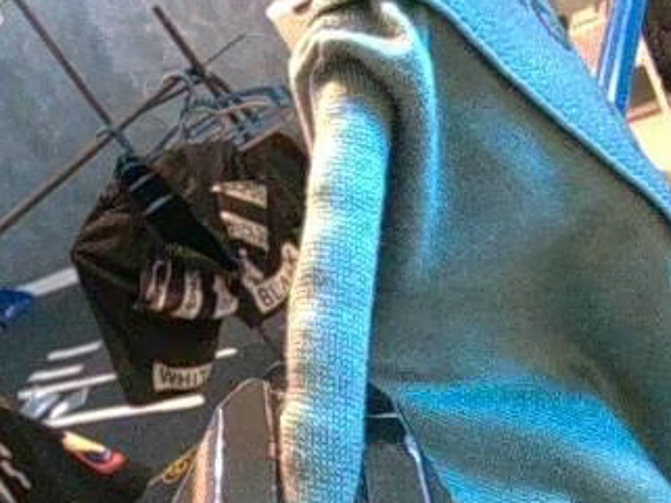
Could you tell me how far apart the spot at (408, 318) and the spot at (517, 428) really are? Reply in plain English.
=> I'd say 2 cm.
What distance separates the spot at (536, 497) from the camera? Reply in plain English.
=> I'd estimate 11 cm.
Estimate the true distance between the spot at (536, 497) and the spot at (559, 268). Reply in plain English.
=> Looks like 3 cm.
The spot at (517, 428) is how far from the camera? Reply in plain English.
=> Estimated at 12 cm.
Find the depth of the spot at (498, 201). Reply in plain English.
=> Close to 11 cm.
